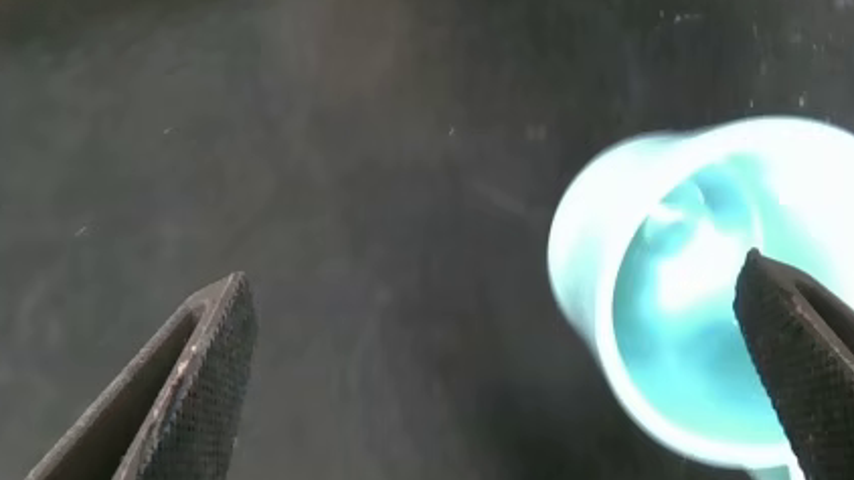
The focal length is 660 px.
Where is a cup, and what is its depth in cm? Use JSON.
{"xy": [687, 209], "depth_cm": 22.2}
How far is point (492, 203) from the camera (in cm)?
23.0
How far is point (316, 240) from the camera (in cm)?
23.0
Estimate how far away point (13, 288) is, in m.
0.23
